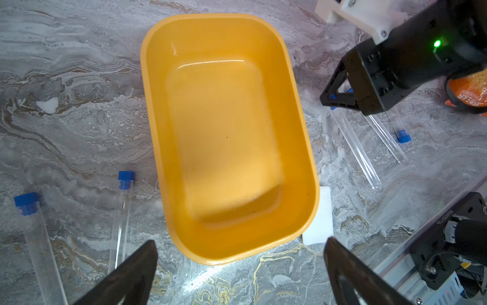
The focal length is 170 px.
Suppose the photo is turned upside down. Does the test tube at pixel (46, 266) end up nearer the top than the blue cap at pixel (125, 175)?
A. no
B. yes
B
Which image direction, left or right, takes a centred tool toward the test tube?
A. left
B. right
A
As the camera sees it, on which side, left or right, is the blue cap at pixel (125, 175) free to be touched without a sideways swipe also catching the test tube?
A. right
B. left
A
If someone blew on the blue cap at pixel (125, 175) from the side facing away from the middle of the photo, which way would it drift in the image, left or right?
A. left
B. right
B
